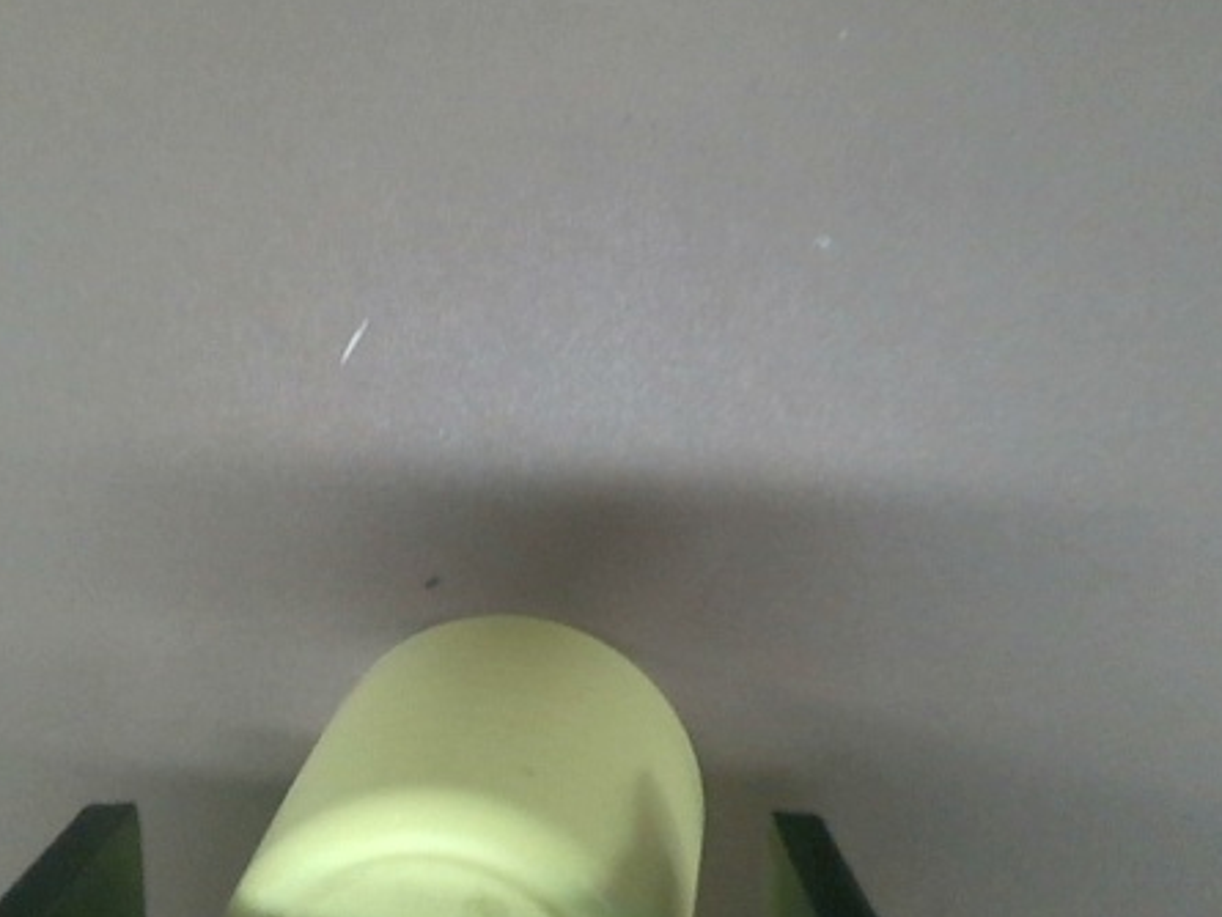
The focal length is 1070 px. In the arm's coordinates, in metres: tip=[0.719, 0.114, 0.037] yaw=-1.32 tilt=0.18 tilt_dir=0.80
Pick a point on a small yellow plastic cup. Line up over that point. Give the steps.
Small yellow plastic cup: at (462, 888)
Where the gripper would land: (464, 838)
Gap right in the image ≈ 0.006 m
Gap up in the image ≈ 0.009 m (as if seen from straight overhead; perspective puts the point's pixel below the landing spot)
Image right, in the arm's axes = (cos(yaw), sin(yaw)) = (cos(-1.32), sin(-1.32)) = (0.248, -0.969)
Image up, in the arm's axes = (-sin(yaw), cos(yaw)) = (0.969, 0.248)
Move = gap right × image right + gap up × image up = 0.006 × (0.248, -0.969) + 0.009 × (0.969, 0.248) = (0.010, -0.004) m
Goal = tip + move = (0.719, 0.114) + (0.010, -0.004) = (0.729, 0.110) m
Distance to move = √(0.010² + (-0.004)²) = 0.011 m
Already lined up (within 0.02 m)? 0.011 < 0.02, so yes
